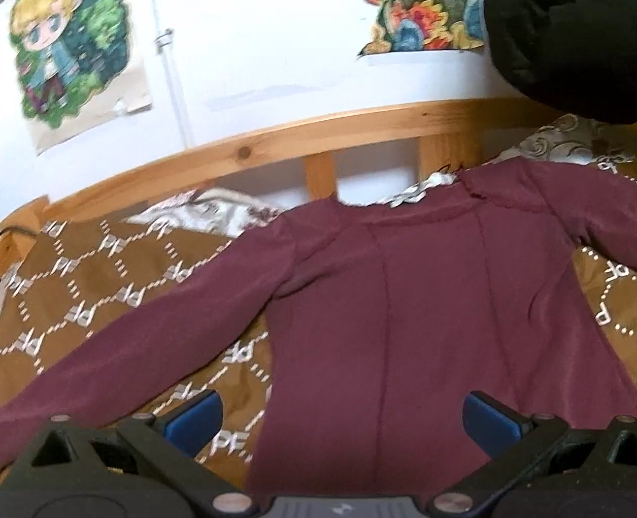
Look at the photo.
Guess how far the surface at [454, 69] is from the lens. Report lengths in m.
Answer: The depth is 0.591 metres.
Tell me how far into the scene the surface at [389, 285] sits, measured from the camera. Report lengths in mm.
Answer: Roughly 402 millimetres.
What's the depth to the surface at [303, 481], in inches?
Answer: Estimated at 10.4 inches.
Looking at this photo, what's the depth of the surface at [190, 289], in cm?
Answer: The surface at [190, 289] sits about 43.0 centimetres away.
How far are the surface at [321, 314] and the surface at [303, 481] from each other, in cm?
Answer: Around 17.7 centimetres.
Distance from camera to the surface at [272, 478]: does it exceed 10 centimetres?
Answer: Yes.
